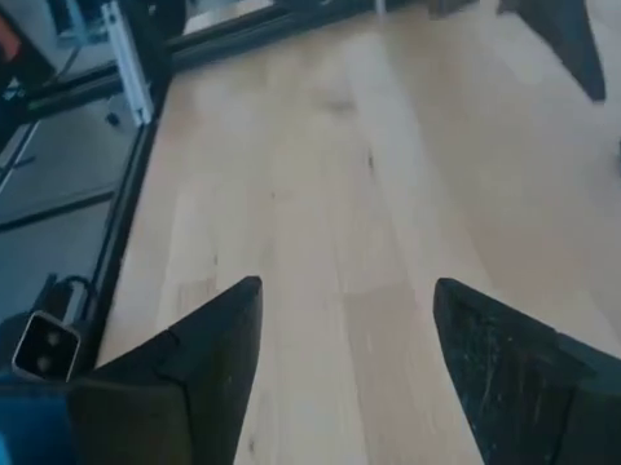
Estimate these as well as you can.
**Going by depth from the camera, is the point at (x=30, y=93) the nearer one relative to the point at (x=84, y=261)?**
Nope

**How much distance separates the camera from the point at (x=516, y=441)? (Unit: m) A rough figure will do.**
Roughly 0.07 m

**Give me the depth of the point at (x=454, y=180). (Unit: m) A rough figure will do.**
Roughly 0.32 m

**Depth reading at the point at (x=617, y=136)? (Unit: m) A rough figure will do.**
Roughly 0.30 m

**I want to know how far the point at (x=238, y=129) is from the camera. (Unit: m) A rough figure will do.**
Roughly 0.44 m

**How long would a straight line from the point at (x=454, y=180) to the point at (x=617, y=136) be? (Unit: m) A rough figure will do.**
Roughly 0.12 m

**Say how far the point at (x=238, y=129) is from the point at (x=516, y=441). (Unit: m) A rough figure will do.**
Roughly 0.42 m

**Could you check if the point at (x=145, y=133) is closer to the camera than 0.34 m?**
Nope

